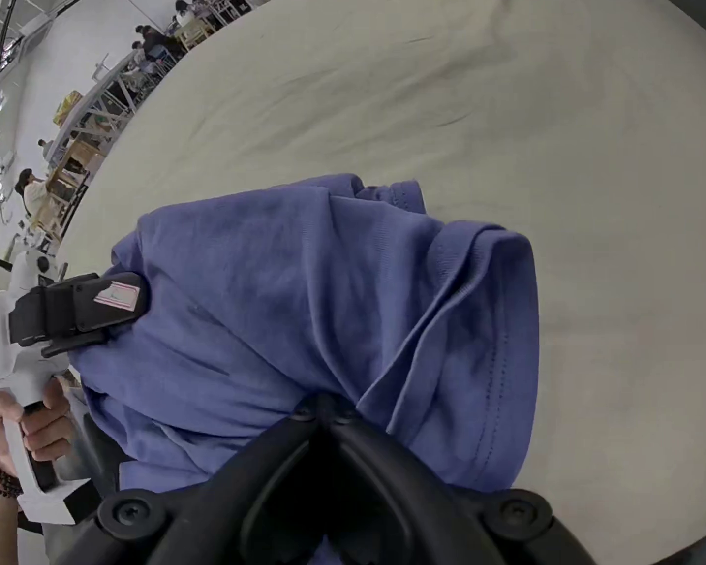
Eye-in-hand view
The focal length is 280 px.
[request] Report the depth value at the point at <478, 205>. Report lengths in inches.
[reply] Close to 5.0 in.
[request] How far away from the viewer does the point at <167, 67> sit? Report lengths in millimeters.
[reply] It's roughly 3760 mm from the lens.
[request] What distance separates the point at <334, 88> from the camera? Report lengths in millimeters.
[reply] I'd say 214 mm.
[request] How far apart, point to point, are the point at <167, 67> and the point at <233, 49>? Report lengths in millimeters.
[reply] About 6190 mm, straight-line.
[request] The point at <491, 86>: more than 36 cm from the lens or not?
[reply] No
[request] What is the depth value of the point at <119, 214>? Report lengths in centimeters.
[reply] About 33.5 cm.
